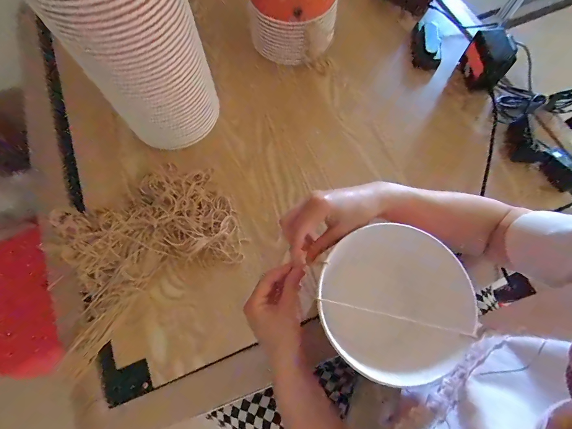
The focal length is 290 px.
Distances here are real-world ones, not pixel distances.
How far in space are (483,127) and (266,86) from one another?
1.339 ft

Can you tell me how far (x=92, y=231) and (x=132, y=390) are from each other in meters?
0.230

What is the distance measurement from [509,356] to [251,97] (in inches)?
20.83

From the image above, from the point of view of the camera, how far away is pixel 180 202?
442 millimetres

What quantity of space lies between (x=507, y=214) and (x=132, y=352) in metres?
0.537

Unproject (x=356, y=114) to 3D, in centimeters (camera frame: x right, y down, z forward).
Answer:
(13.1, -18.7, 53.9)

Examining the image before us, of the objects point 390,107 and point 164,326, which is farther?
point 390,107

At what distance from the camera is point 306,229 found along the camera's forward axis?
33.9cm

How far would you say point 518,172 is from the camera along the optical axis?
50.5cm

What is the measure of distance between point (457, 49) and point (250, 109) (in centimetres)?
43.1

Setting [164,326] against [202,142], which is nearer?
[164,326]

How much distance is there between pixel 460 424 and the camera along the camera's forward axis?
256mm

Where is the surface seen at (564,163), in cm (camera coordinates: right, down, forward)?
(45.8, -8.3, 47.6)

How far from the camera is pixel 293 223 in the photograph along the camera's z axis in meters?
0.340

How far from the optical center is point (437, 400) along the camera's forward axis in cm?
29.6

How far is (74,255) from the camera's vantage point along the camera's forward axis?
1.353 feet

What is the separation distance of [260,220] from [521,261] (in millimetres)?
350

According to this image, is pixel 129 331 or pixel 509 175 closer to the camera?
pixel 129 331

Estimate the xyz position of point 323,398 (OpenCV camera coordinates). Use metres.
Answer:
(0.044, 0.216, 0.341)

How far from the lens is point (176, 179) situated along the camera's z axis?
46.9 cm

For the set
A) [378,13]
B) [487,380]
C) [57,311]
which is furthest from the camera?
[378,13]

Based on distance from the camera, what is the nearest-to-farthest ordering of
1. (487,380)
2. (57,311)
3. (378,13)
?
(487,380) < (57,311) < (378,13)

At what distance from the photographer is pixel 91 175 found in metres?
0.499
